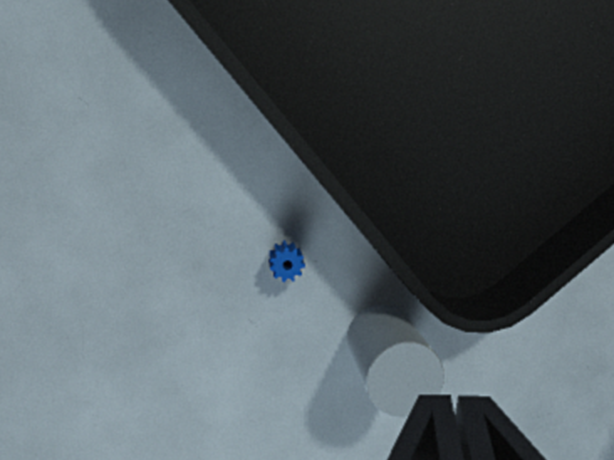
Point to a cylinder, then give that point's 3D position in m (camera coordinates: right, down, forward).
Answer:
(393, 360), at (0.044, 0.066, 0.312)

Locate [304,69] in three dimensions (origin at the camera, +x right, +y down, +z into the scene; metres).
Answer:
(-0.001, -0.088, 0.339)

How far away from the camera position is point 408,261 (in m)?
0.366

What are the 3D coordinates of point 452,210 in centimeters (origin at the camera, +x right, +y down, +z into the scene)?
(8.6, -1.1, 36.3)

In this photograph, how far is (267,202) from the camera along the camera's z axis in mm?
354

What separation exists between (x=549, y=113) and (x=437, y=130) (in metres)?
0.070

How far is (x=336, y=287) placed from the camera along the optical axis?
368mm

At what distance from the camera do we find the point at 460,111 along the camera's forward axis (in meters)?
0.352

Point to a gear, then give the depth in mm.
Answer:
[287, 266], 351 mm

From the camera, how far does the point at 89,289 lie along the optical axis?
353 mm

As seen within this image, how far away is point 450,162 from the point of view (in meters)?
0.357

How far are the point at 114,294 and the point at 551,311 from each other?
0.264 m

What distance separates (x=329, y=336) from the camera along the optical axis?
14.68 inches

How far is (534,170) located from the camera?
363 mm

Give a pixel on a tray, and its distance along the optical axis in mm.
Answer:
[480, 61], 348 mm

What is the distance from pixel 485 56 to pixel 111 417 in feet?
0.983
